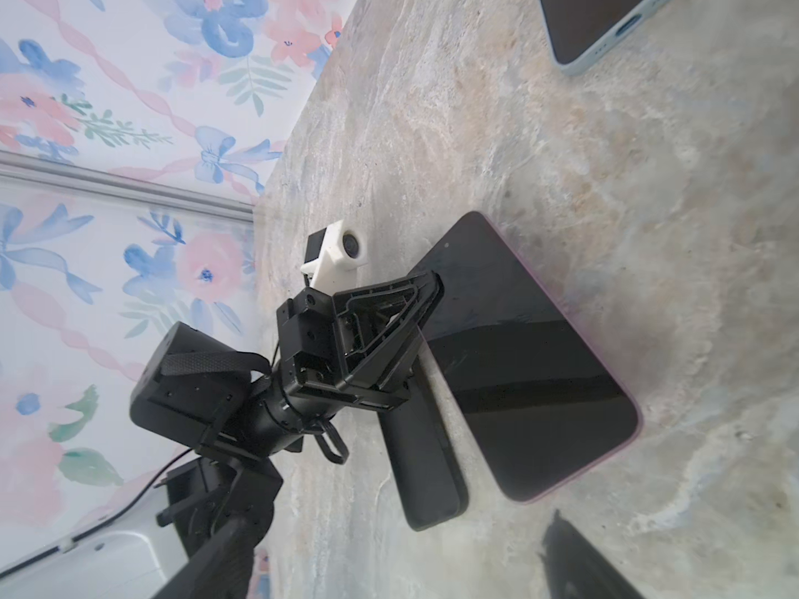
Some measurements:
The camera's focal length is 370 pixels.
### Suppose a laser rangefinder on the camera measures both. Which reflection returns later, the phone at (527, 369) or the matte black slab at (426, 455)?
the matte black slab

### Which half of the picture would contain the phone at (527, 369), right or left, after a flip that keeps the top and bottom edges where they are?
left

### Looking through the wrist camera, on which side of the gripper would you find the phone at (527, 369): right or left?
right

